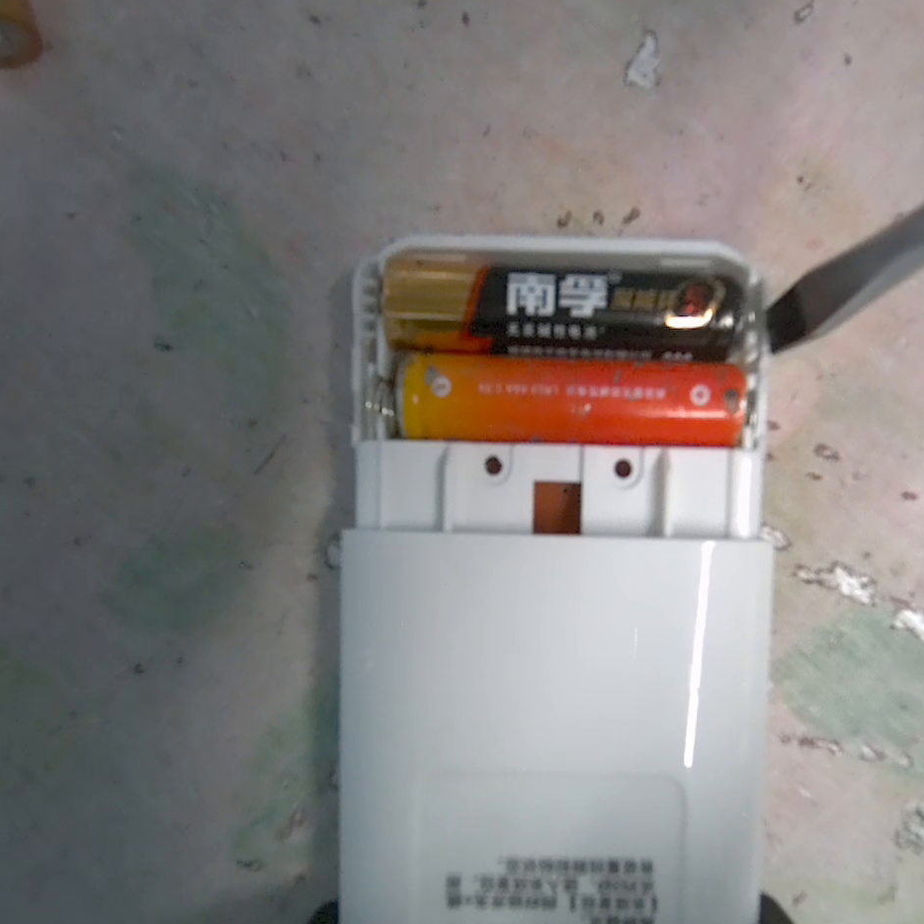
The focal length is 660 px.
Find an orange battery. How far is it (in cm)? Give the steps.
Pixel: (470, 399)
Edge pixels: (396, 395), (747, 408)
Size in the image = √((747 - 396)² + (408 - 395)²) = 351 px
Real size ≈ 4.3 cm
Depth = focal length · real size / size in the image = 660 · 4.3 / 351 = 8.1 cm
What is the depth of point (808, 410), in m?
0.095
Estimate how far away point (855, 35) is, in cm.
9.3
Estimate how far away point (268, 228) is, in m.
0.094
